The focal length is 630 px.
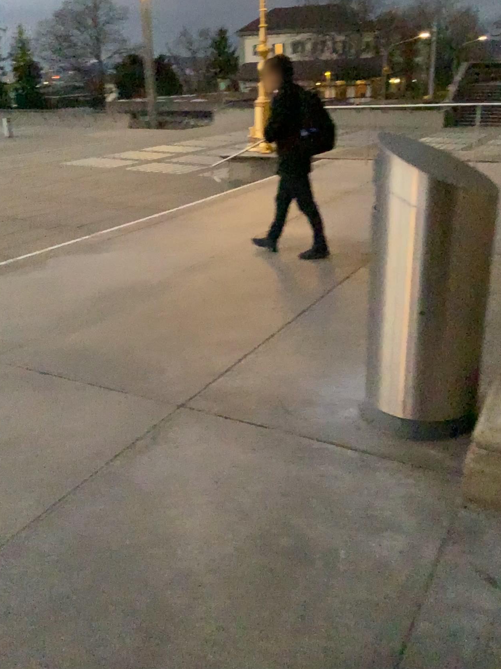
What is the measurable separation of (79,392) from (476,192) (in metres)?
2.17

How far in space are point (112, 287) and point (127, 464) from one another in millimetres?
2493

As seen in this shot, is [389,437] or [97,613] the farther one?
[389,437]

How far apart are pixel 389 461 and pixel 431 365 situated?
438 mm

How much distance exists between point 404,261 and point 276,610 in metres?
1.39

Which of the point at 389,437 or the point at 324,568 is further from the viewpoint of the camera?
the point at 389,437

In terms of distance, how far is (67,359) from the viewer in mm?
3758

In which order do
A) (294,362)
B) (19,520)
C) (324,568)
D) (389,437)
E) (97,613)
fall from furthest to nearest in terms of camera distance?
(294,362) > (389,437) > (19,520) > (324,568) > (97,613)

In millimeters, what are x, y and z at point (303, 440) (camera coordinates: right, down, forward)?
(236, 473, 2849)

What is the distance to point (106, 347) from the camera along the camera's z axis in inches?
154

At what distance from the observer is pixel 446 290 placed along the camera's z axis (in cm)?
254

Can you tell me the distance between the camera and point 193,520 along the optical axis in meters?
2.36

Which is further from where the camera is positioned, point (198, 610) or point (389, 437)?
point (389, 437)

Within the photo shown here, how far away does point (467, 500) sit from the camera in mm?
2371

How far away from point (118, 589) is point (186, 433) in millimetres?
962

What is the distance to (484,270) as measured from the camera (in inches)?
98.2

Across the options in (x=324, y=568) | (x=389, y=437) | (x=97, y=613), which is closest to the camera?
(x=97, y=613)

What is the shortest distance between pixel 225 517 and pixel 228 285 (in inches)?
108

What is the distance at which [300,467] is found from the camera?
2658mm

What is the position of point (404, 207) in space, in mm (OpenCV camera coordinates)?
(605, -499, 2482)

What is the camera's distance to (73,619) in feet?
6.37

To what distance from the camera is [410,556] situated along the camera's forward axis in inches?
84.4

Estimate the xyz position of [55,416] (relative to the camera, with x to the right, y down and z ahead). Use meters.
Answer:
(-0.96, 0.40, 3.12)
